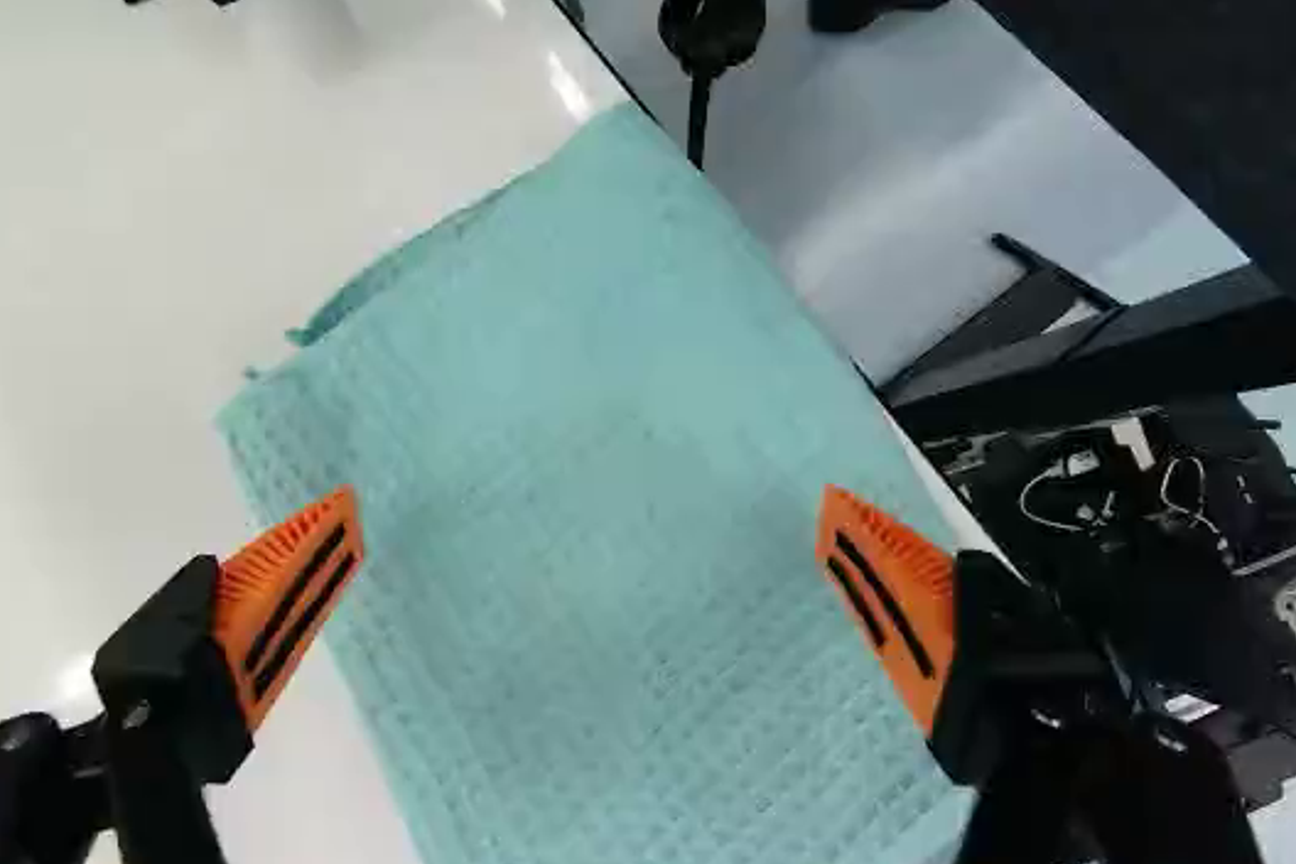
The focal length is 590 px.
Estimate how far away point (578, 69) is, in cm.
23.9
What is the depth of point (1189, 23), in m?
0.178
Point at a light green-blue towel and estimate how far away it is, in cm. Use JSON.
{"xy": [590, 420], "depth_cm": 19.6}
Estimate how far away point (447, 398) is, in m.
0.201
